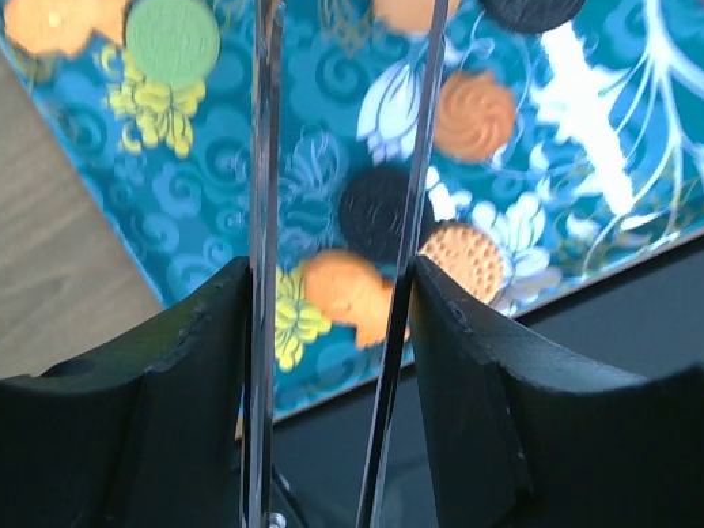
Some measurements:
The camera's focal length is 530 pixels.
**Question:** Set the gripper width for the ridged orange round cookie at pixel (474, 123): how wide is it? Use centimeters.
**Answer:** The ridged orange round cookie at pixel (474, 123): about 3.6 cm.

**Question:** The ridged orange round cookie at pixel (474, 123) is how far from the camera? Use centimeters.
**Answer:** Close to 24.1 cm.

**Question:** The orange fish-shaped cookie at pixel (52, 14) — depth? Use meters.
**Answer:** Its depth is about 0.244 m.

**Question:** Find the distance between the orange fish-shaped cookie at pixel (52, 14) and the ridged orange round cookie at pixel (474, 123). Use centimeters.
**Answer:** roughly 20.1 cm

